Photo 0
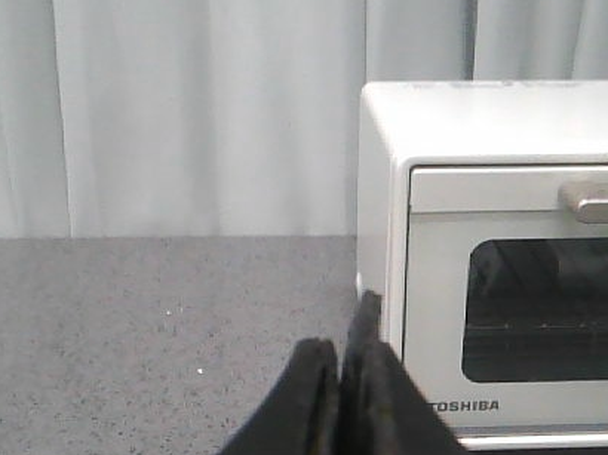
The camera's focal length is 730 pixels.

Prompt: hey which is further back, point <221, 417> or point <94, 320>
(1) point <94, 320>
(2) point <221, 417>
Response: (1)

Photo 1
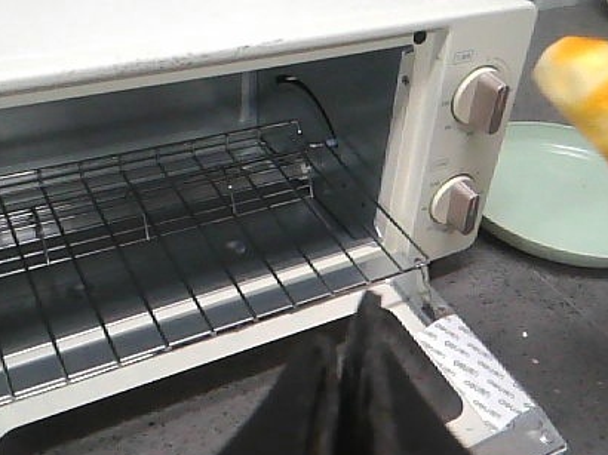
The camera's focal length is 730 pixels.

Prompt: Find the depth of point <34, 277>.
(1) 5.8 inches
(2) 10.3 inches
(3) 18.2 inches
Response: (3)

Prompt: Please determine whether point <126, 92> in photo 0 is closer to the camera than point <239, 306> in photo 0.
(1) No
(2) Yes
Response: (1)

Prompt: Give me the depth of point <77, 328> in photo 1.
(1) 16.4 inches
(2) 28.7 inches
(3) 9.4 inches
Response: (1)

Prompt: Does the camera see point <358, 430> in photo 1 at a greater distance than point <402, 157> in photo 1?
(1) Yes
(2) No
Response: (2)

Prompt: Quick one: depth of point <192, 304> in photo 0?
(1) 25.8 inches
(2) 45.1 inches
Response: (1)

